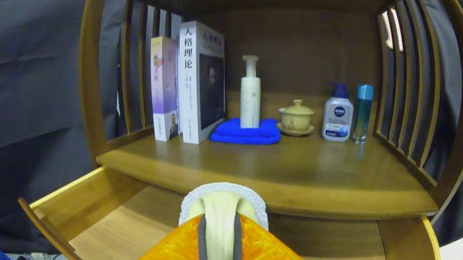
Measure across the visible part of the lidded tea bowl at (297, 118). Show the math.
Physical size ≈ 7.2 cm
Opposite edges: (279, 117), (313, 118)
Apparent size = √((313 − 279)² + (118 − 117)²) = 34 px
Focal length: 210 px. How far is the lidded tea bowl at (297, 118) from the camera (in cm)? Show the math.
Depth = focal length × physical size / apparent size = 210 × 7.2 / 34 = 44.5 cm
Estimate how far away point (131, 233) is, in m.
0.27
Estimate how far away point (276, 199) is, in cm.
21.1
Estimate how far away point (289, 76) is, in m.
0.48
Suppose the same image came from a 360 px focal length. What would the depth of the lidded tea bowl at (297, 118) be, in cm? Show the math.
Depth = focal length × physical size / apparent size = 360 × 7.2 / 34 = 76.2 cm
